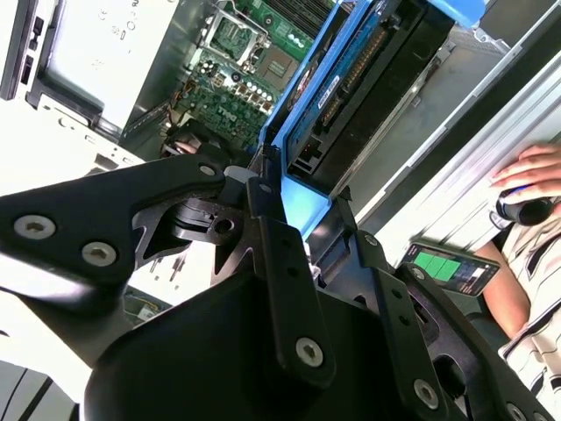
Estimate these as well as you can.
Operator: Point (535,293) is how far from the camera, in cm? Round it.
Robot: 66
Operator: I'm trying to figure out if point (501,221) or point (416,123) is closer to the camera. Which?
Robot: point (416,123)
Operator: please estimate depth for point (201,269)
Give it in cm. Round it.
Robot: 62
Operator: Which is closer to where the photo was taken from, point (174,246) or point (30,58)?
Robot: point (174,246)
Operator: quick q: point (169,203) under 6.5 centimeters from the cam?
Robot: nope
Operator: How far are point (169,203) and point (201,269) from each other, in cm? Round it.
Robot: 55
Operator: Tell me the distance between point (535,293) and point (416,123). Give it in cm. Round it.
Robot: 52
